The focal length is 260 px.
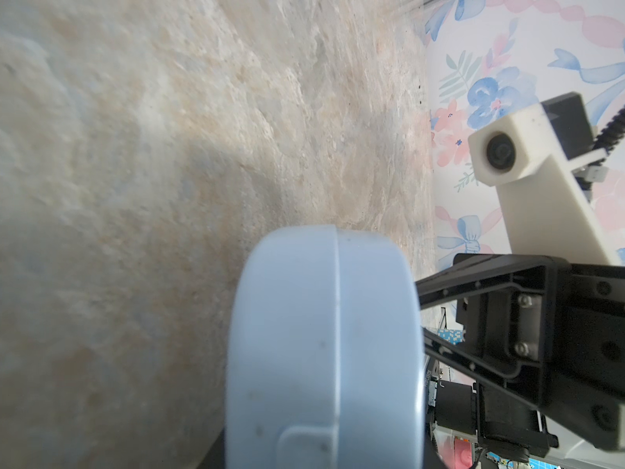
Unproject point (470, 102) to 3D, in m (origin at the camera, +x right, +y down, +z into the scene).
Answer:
(0.387, -0.300, 0.629)

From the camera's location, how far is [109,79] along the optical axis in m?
0.08

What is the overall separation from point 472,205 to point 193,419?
708mm

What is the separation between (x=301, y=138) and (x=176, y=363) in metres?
0.12

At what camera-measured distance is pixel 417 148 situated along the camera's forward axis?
0.46 m

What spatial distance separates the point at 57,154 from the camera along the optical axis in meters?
0.07

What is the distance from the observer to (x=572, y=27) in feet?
1.73

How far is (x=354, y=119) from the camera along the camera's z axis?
229 mm

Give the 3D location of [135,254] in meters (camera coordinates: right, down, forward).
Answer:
(-0.053, 0.006, 0.081)

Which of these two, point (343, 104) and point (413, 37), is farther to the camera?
point (413, 37)

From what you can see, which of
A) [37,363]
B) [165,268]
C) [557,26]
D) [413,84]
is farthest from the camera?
[557,26]

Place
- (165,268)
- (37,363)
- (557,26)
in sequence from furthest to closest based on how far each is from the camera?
(557,26) > (165,268) > (37,363)

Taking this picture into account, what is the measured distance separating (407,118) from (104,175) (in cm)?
42.5

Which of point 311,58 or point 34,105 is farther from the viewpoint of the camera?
point 311,58

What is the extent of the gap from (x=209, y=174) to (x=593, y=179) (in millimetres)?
194

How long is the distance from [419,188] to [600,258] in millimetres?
357

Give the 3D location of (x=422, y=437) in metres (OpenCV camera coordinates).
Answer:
(0.026, 0.045, 0.060)

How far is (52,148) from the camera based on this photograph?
0.07 m

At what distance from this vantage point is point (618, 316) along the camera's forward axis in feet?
0.33

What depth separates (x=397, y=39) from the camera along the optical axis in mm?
379

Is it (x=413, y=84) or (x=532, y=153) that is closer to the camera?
(x=532, y=153)

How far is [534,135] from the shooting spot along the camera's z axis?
128mm

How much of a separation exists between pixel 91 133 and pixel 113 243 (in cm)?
2.9
